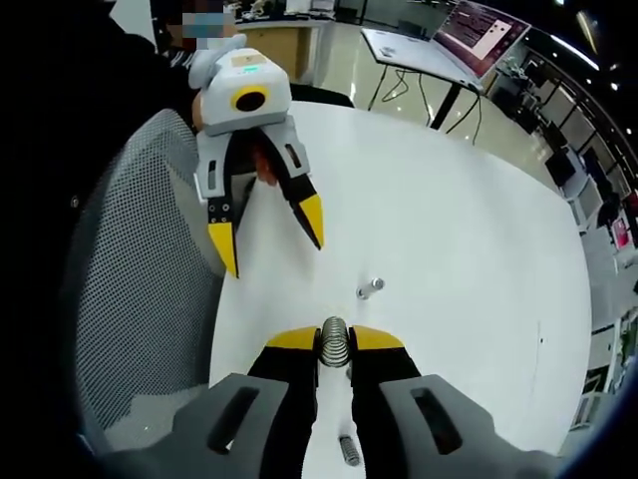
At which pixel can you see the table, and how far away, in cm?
(449, 230), 29.7 cm

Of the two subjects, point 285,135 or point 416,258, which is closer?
point 285,135

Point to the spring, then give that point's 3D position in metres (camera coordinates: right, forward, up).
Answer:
(336, 344), at (0.006, 0.101, -0.058)

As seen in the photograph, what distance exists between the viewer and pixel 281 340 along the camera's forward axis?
92 mm

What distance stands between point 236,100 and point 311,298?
21.1cm

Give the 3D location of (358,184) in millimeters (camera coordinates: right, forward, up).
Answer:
(50, 314, 79)

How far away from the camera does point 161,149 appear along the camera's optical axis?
0.156m

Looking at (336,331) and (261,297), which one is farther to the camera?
(261,297)

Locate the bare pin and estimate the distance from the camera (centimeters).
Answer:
(371, 287), 19.5 centimeters

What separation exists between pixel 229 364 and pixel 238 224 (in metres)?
0.185

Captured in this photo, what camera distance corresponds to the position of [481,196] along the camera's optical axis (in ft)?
1.128

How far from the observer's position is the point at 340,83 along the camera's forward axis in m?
1.864

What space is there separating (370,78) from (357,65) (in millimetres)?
374

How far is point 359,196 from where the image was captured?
0.304 m

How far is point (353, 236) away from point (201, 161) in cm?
20.0

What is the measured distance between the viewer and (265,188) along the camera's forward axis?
295 mm

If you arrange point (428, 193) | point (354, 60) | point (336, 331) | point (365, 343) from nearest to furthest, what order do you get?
point (365, 343), point (336, 331), point (428, 193), point (354, 60)

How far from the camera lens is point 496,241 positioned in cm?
30.0

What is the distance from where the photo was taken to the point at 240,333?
0.209 metres

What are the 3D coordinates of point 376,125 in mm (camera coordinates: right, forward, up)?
(106, 390, 231)
